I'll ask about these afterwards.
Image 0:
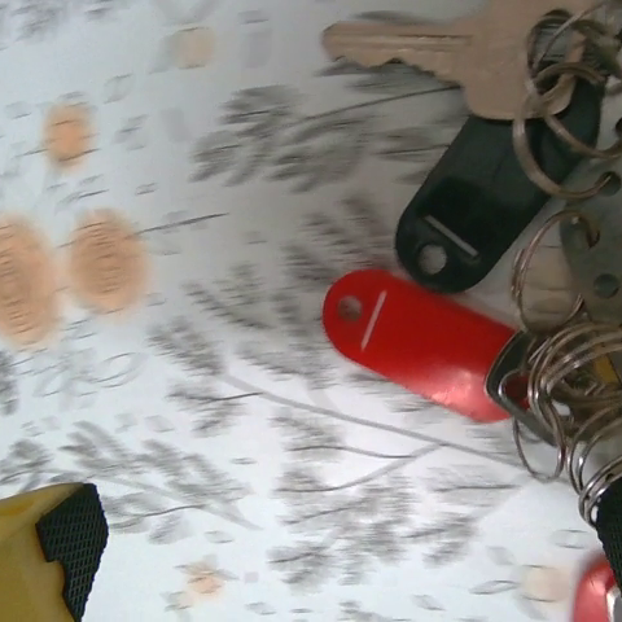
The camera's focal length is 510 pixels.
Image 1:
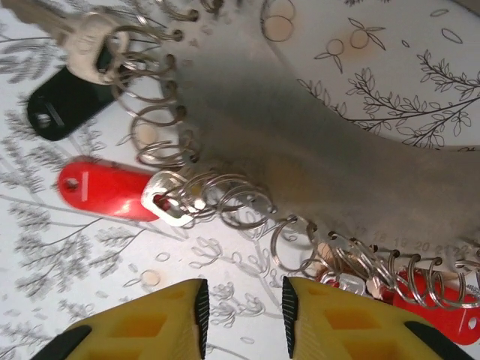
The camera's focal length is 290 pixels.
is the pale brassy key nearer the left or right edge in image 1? left
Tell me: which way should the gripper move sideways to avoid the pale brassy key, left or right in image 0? left
